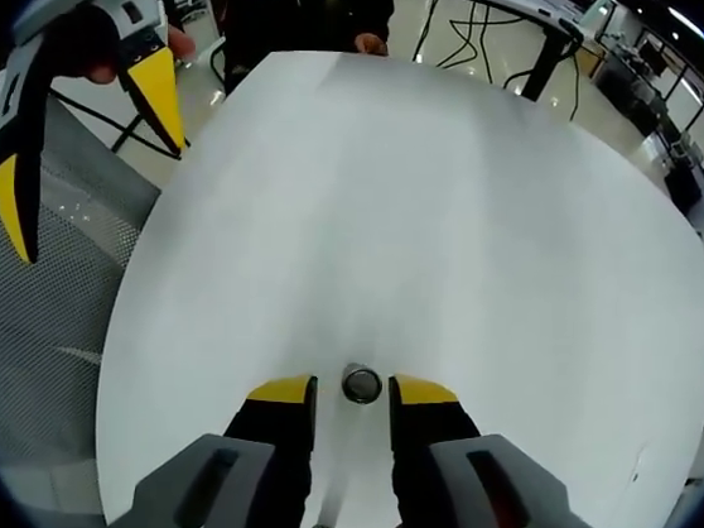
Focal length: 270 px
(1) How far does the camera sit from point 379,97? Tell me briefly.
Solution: Point 379,97 is at a depth of 239 mm.
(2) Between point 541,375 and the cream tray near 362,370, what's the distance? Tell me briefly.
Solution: I'd need a view that shows the cream tray, and this one doesn't.
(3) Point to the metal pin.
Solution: 362,384
